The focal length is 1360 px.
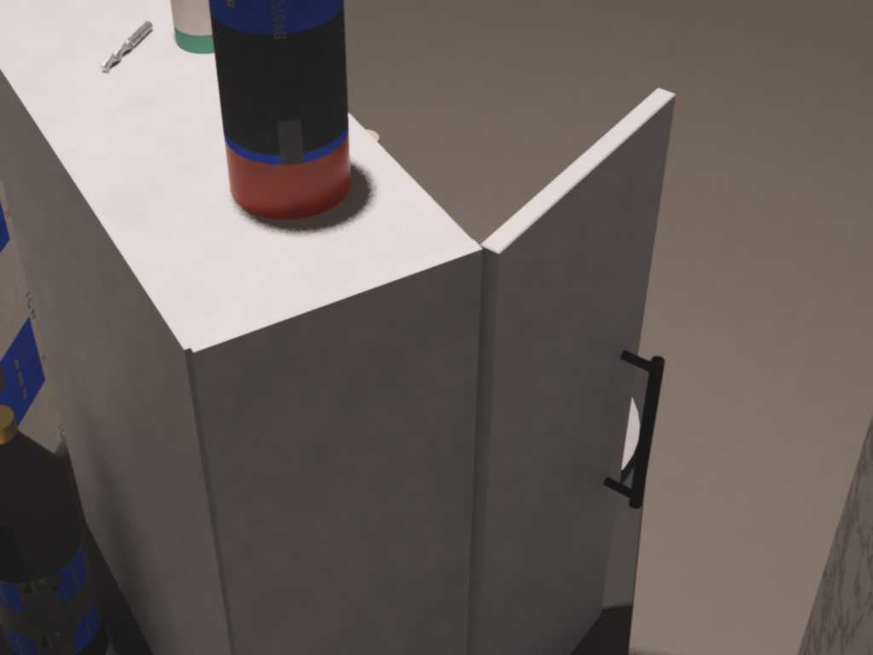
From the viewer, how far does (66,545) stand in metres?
1.170

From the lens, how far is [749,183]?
337.0cm

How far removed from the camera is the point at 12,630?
1.221 metres

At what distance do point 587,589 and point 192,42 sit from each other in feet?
2.021

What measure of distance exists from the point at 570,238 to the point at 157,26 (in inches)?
14.00

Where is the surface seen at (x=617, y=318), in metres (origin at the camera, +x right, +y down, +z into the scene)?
(0.137, -0.007, 1.027)

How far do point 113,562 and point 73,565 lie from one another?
0.138 metres

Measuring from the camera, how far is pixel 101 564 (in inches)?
54.22

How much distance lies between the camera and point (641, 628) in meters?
2.369

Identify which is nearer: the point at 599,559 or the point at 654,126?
the point at 654,126

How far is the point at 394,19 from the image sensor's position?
3974mm

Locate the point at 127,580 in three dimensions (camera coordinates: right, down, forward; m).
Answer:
(-0.290, 0.238, 1.281)

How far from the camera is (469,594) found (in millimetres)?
1033

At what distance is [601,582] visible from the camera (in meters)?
1.288

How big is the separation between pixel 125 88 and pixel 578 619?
2.132 feet

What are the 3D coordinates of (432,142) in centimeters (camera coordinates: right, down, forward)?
(-1.0, -47.6, 349.6)

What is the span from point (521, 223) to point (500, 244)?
2.4 cm

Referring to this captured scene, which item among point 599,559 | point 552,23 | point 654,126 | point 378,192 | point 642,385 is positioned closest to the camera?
point 378,192

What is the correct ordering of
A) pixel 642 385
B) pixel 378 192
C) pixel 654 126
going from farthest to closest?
pixel 642 385 → pixel 654 126 → pixel 378 192

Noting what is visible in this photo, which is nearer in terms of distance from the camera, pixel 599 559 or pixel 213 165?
pixel 213 165

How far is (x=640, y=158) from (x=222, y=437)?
0.351 metres

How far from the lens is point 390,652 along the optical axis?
101.8 centimetres

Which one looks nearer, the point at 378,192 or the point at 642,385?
the point at 378,192
